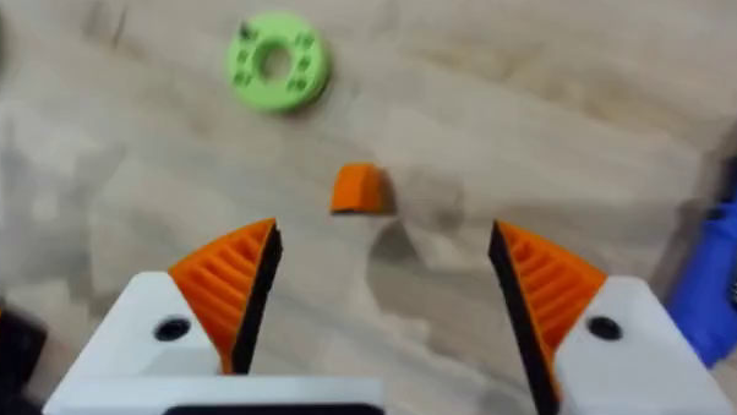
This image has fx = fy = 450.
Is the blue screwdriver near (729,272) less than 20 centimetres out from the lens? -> no
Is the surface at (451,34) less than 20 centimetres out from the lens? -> no
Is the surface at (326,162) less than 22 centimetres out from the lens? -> no
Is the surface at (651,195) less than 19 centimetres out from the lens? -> no
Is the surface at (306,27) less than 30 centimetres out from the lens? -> no
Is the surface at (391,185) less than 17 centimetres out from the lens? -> no
